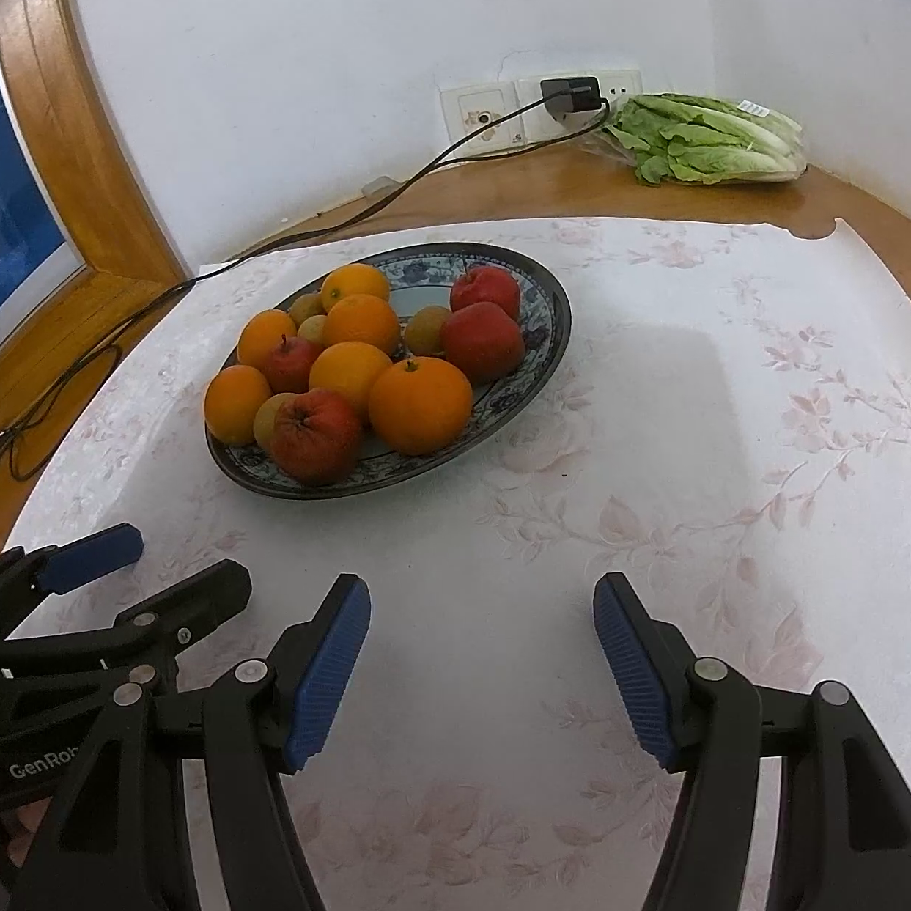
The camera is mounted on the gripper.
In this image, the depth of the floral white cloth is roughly 146 millimetres.
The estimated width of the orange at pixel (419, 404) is 35 millimetres.
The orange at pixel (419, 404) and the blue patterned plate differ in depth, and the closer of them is the orange.
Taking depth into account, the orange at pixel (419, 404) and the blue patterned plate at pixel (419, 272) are 139 millimetres apart.
